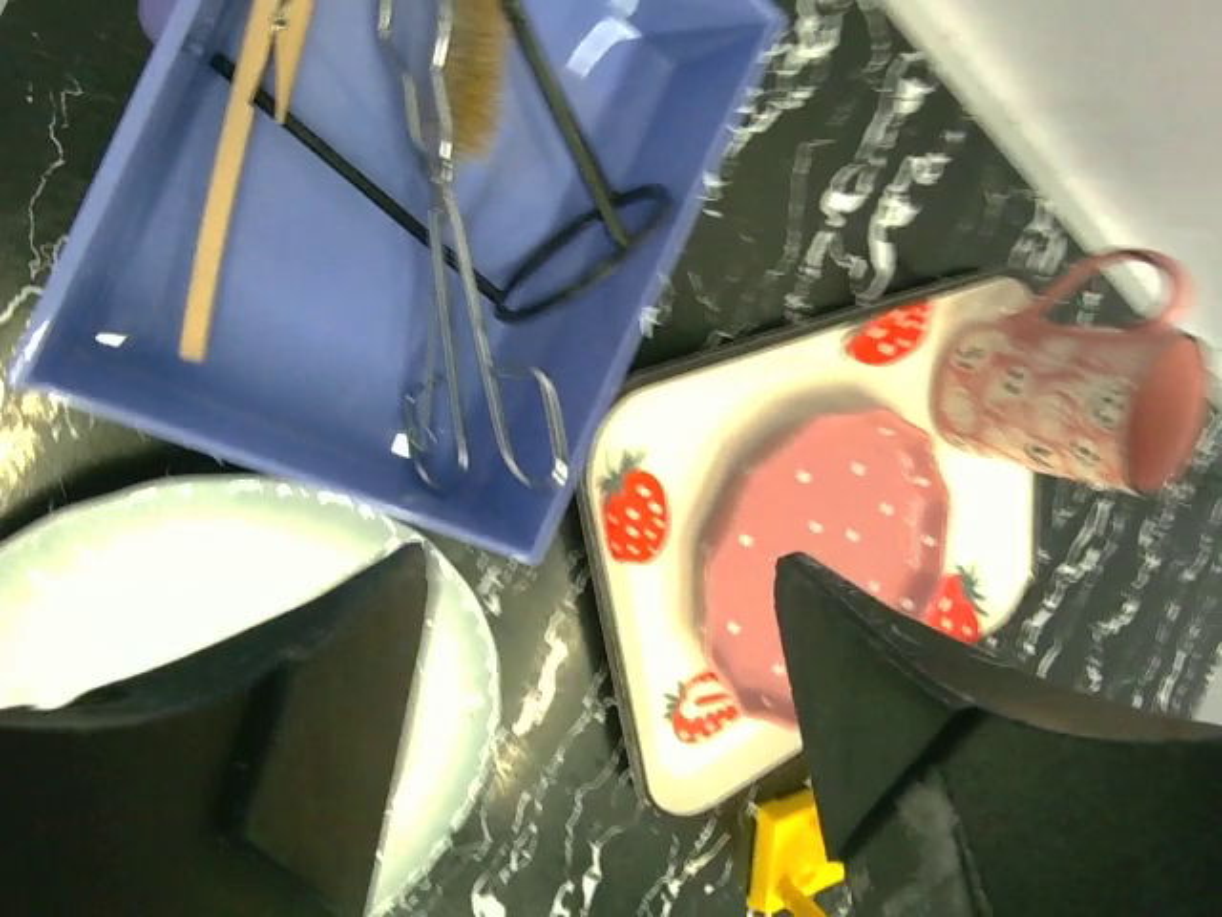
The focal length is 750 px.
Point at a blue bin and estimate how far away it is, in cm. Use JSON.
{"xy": [325, 300], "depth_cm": 28.6}
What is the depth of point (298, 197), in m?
0.274
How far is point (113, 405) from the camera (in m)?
0.205
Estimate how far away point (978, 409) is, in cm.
44.2
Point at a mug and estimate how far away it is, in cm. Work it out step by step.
Pixel: (1096, 405)
Edges: (1054, 474), (1098, 255)
Span in the image = √((1098 − 1054)² + (474 − 255)²) = 223 px
Actual span ≈ 12.4 cm
Depth = focal length × actual span ÷ span in the image = 750 × 12.4 ÷ 223 = 41.7 cm
